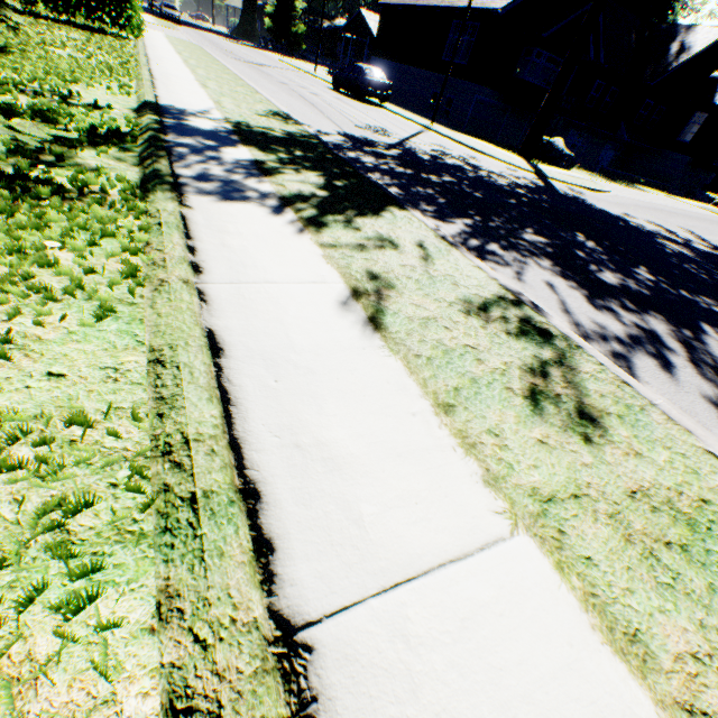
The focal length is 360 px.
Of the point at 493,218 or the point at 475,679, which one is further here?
the point at 493,218

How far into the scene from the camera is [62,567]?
4.08ft

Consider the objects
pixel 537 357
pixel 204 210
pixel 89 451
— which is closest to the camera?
pixel 89 451

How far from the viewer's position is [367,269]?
11.3ft

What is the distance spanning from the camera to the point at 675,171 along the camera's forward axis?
3011cm

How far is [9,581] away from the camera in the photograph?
1182mm

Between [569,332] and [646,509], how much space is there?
1.91 m

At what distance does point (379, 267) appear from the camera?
355 cm

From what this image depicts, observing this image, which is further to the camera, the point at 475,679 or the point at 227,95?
the point at 227,95

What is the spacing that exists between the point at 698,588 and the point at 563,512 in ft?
2.09

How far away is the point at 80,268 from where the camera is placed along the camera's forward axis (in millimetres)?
2537

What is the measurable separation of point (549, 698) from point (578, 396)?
6.40 feet

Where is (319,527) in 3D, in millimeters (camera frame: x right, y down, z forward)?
(-163, 689, 1466)

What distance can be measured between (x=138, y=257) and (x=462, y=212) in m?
5.54

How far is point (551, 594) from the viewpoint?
1.49 m

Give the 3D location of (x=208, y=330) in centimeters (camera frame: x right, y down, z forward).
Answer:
(-93, -18, 222)

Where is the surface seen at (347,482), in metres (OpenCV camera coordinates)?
(-0.05, 0.57, 1.65)

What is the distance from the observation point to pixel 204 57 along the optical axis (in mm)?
16562

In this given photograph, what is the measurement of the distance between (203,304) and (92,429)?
104 centimetres

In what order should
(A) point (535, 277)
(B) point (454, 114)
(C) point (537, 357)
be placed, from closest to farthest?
1. (C) point (537, 357)
2. (A) point (535, 277)
3. (B) point (454, 114)

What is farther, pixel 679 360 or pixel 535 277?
pixel 535 277

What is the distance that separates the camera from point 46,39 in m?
9.48

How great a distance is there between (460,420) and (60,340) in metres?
2.33
